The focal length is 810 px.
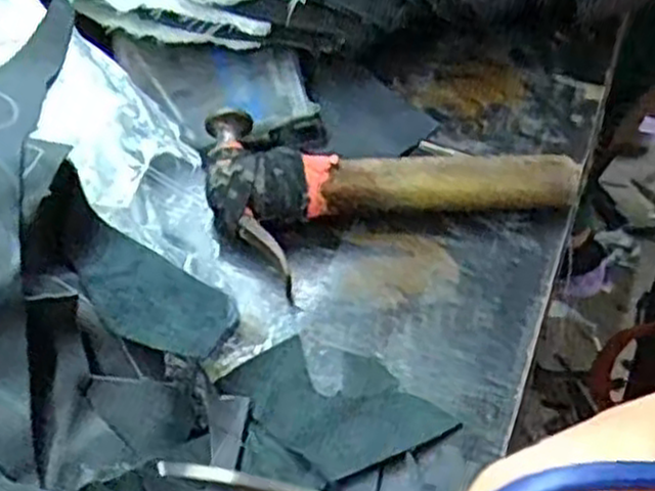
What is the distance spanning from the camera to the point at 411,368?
43.5cm

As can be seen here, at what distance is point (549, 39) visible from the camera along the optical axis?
22.98 inches

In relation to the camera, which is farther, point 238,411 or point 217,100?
point 217,100

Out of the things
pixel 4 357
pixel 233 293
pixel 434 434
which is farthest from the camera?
pixel 233 293

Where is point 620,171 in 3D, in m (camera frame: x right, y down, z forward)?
(0.520, -0.131, 1.439)

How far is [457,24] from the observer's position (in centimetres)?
56.9

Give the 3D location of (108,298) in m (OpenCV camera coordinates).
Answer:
(-0.106, 0.026, 0.394)

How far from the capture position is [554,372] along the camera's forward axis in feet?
3.996

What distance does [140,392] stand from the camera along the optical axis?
1.266 feet

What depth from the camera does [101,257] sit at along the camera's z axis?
405mm

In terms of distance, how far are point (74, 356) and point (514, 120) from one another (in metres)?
0.324

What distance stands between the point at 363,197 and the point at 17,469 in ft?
0.784

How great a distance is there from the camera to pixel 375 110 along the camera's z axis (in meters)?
0.549

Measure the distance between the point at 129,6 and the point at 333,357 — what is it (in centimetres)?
27.0

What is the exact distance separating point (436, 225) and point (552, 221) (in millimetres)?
71

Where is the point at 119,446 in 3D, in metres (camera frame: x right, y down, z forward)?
(-0.097, 0.094, 0.375)

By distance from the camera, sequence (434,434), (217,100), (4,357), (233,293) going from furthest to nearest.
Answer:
(217,100), (233,293), (434,434), (4,357)

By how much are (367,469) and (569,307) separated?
3.193 ft

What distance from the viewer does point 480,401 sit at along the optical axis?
42.0cm

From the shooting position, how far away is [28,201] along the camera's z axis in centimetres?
37.3

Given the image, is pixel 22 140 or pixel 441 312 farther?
pixel 441 312

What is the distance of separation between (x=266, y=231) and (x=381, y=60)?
179mm

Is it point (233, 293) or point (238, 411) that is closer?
point (238, 411)
